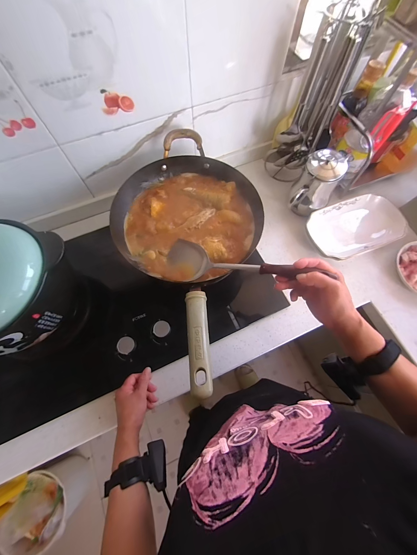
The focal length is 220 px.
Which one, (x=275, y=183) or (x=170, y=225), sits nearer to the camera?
(x=170, y=225)

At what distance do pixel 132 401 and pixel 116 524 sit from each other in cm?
16.5

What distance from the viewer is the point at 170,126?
55.9cm

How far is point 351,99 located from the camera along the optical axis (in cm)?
59.4

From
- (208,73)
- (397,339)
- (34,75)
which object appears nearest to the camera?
(34,75)

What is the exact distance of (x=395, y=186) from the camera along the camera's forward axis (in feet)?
2.35

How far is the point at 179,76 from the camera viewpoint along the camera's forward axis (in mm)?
480

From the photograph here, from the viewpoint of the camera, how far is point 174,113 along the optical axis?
0.54 metres

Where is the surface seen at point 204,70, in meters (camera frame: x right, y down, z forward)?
(-0.008, -0.459, 0.486)

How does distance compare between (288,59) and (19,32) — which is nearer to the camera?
(19,32)

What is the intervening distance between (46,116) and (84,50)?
0.460ft

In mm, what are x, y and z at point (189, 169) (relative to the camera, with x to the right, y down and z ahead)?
(-49, -282, 570)

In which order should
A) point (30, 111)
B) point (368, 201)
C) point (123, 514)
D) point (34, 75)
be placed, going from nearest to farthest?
point (123, 514)
point (34, 75)
point (30, 111)
point (368, 201)

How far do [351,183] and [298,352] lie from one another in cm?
91.6

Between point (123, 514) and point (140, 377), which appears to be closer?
point (123, 514)

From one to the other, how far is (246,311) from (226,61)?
67.5cm

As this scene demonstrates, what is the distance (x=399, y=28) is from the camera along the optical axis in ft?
1.45

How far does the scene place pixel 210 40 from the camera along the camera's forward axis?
0.45 m

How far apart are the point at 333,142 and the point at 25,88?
77.4 cm

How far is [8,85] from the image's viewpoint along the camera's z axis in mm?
381

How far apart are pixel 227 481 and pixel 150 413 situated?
3.609 feet

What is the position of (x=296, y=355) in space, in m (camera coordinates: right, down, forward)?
(0.503, 0.447, 1.246)

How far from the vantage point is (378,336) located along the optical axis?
0.34 metres
